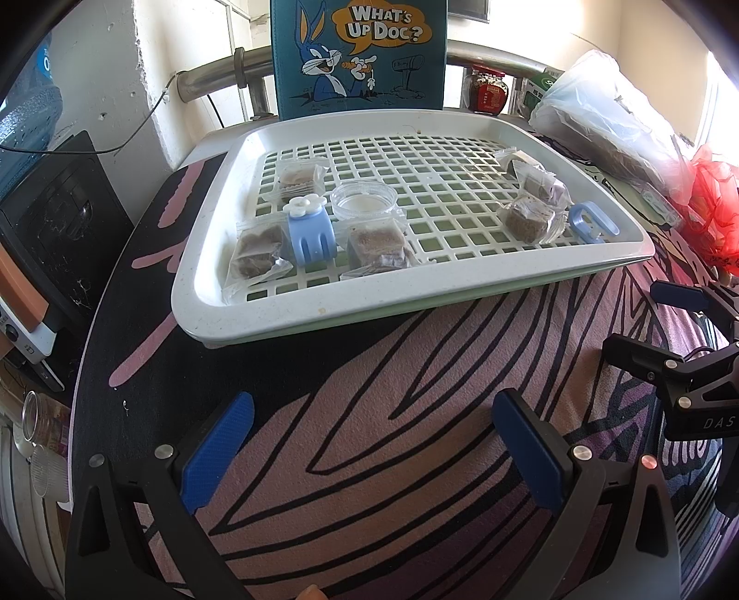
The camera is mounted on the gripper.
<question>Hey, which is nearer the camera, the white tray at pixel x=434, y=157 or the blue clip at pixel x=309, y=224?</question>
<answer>the blue clip</answer>
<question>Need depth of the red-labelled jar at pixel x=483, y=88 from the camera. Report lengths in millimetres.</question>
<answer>369 mm</answer>
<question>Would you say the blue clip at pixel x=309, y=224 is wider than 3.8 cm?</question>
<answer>no</answer>
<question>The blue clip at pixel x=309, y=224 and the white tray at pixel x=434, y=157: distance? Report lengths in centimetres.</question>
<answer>16.6 cm</answer>
